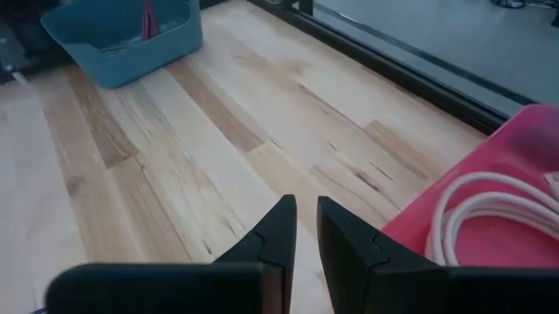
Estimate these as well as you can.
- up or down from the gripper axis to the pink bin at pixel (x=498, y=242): down
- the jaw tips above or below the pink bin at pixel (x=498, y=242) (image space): above
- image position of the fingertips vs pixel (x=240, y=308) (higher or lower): higher
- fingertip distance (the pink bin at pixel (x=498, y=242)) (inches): 8.4
